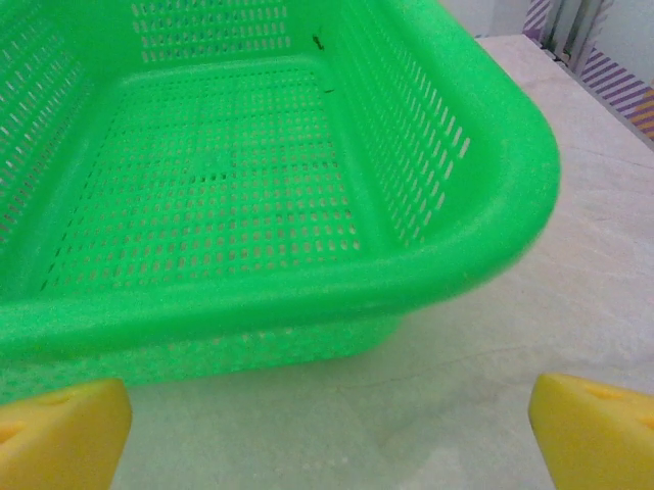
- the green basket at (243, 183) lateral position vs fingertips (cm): left by 5.3
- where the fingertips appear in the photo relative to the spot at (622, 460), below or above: above
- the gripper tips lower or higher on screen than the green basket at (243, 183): lower
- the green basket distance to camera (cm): 25.9
